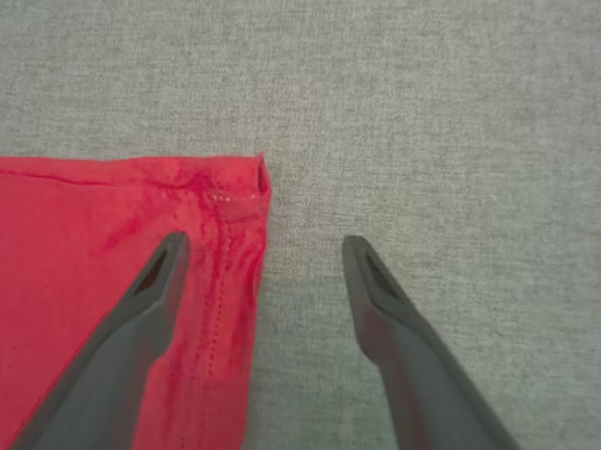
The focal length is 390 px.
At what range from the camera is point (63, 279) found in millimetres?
119

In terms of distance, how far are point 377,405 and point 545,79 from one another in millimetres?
119

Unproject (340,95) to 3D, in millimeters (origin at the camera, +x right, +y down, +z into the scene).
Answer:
(14, -45, 133)

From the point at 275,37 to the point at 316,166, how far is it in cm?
5.1

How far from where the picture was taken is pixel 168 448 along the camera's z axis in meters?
0.12

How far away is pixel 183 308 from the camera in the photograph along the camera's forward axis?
11.9cm

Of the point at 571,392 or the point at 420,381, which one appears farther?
the point at 571,392

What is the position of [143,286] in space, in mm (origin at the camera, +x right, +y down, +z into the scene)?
(-34, 14, 82)

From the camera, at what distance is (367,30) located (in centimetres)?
13.7

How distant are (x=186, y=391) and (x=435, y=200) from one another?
0.10 metres

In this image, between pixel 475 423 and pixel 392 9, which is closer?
pixel 475 423

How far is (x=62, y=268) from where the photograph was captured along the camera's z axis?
0.393 feet

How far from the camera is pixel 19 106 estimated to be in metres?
0.13

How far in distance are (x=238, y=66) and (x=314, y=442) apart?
0.415 feet

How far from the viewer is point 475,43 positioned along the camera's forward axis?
0.14m

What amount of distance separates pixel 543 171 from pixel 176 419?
0.457ft

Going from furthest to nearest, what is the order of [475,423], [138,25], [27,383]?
[138,25] → [27,383] → [475,423]

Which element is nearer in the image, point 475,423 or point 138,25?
point 475,423

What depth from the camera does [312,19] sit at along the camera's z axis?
13.8 cm

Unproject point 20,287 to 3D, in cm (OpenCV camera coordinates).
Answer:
(-9.4, 2.2, 11.9)

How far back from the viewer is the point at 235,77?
0.13m

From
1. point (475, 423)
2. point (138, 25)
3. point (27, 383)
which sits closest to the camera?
point (475, 423)

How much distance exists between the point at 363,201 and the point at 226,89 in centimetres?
6.2
